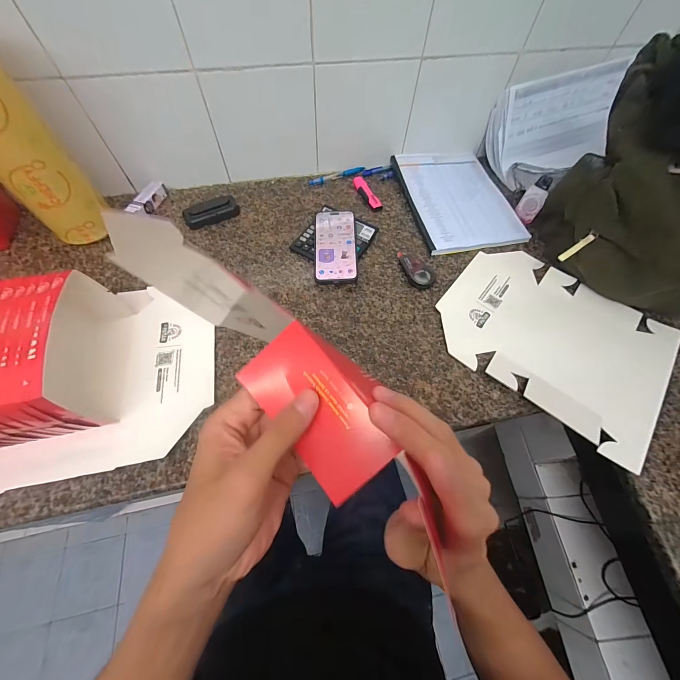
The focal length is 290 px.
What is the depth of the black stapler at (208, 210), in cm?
58.9
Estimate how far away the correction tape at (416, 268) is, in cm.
54.7
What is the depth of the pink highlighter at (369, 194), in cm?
64.1
